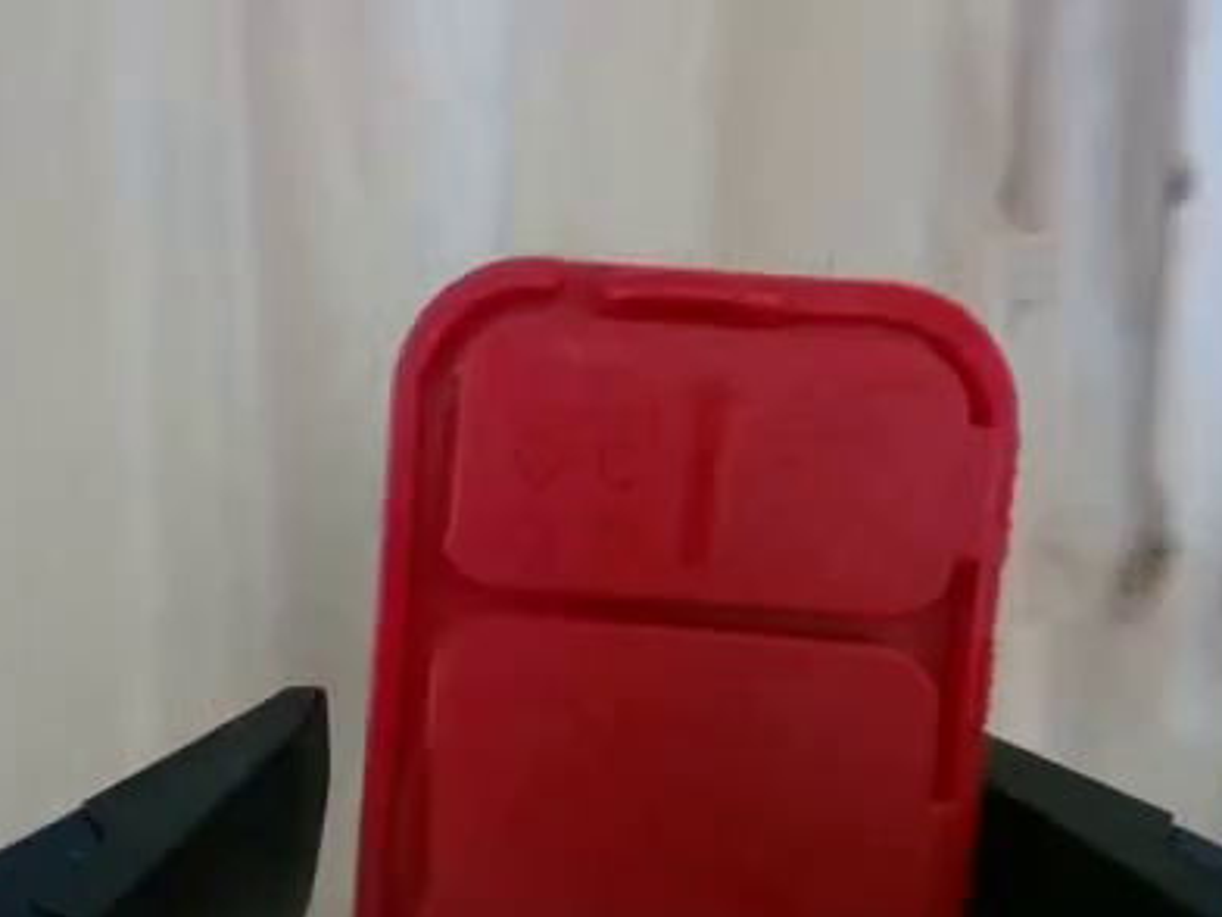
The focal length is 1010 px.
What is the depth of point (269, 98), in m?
0.304
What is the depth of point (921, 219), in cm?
29.7
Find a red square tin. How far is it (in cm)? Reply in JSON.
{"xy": [684, 681], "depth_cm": 8.0}
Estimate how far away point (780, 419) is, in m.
0.077
